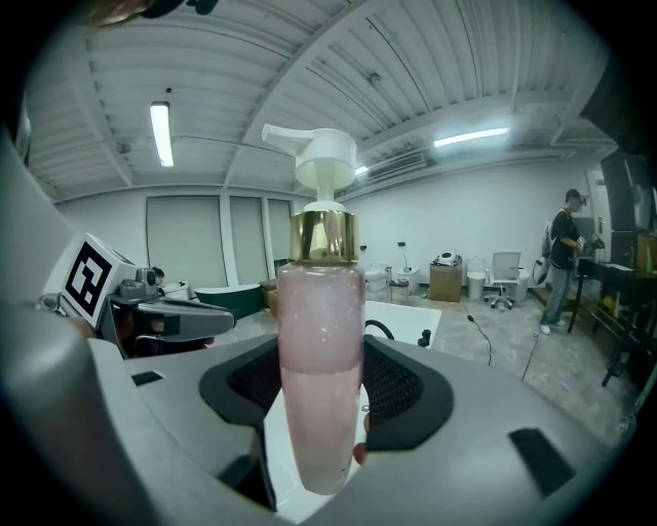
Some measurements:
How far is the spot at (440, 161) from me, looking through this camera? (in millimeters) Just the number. 2646
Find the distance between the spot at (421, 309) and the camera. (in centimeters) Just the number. 116.2
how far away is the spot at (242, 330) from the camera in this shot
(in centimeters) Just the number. 226.7
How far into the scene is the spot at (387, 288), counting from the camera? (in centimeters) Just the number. 374.6
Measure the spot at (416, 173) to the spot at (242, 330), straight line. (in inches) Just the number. 176.5
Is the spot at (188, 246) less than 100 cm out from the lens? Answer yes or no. no
